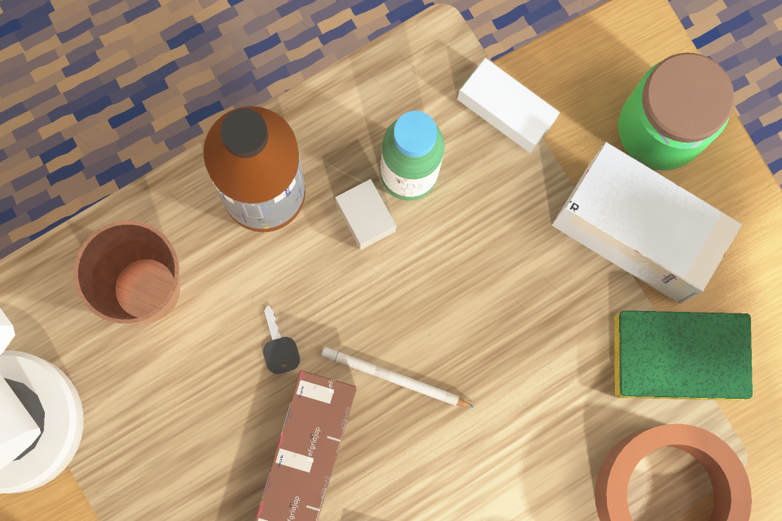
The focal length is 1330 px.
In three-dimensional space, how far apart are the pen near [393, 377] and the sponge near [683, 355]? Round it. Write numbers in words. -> twenty-two centimetres
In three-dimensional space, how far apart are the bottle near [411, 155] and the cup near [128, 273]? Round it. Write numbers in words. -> twenty-five centimetres
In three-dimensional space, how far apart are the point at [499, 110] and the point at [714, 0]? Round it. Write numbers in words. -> one hundred centimetres
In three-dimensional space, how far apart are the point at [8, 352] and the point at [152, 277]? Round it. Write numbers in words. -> twelve centimetres
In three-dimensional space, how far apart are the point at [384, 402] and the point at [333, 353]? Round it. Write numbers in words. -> five centimetres
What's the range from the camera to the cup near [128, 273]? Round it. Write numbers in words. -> one hundred two centimetres
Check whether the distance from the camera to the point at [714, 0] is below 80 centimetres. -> no
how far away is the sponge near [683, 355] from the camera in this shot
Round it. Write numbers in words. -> one hundred centimetres
